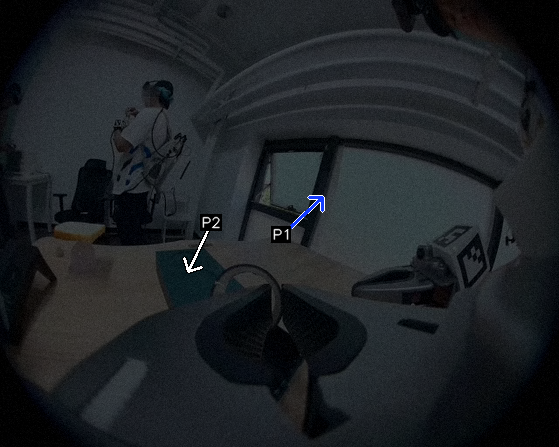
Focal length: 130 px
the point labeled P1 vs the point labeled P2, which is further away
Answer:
the point labeled P1
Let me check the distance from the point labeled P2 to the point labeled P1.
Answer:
approximately 1.17 metres
